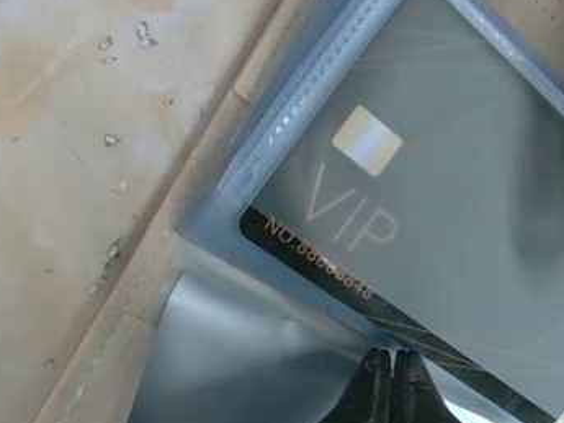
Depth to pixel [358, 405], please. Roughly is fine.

11 cm

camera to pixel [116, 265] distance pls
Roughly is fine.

13 cm

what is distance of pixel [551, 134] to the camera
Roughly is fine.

14 cm

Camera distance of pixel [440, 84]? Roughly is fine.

13 cm

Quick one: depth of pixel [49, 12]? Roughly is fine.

12 cm

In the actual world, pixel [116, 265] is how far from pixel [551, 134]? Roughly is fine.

9 cm

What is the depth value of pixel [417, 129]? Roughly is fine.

13 cm

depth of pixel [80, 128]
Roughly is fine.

13 cm

